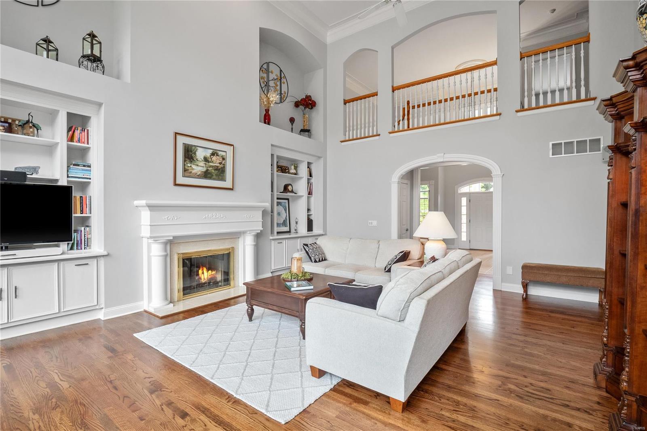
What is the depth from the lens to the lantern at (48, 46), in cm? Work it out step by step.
Edges: (46, 35), (46, 58)
Physical size parallel to the image plane ≈ 26.0 cm
Apparent size = 58 - 35 = 23 px
Focal length ≈ 290 px
Distance = focal length × physical size / apparent size = 290 × 26.0 / 23 = 327.8 cm
